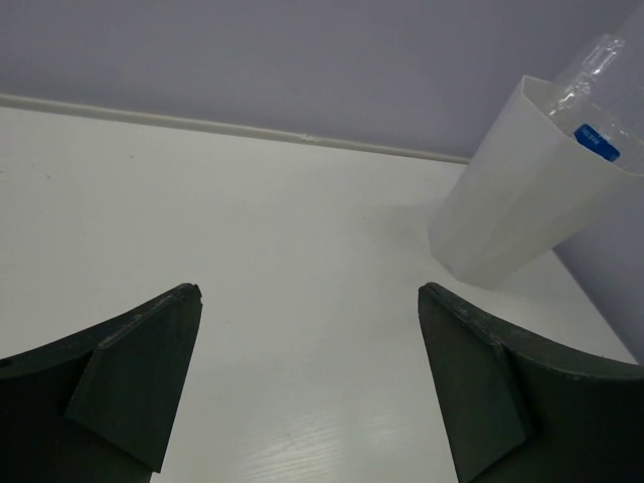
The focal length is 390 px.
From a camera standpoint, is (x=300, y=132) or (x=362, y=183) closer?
(x=362, y=183)

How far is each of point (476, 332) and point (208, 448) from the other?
0.358 meters

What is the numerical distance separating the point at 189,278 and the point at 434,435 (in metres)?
0.350

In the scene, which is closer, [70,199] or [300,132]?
[70,199]

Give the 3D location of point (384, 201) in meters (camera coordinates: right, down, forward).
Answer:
(0.110, -0.084, 0.724)

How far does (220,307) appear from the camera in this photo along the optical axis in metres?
0.470

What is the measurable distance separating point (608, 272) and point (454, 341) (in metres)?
0.861

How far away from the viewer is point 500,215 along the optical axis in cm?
55.4

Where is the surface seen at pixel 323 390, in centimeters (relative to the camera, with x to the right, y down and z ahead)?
(-0.2, 16.6, 45.3)

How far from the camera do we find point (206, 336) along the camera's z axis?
441mm

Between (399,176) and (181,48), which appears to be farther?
(399,176)

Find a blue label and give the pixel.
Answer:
(597, 142)

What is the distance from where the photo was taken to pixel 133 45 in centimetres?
57.7

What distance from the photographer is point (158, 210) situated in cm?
52.6

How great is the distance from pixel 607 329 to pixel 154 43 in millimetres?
915

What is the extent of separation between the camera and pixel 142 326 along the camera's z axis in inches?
4.05

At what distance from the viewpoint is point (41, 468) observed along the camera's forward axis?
70 millimetres

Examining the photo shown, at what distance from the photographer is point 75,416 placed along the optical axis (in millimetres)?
76
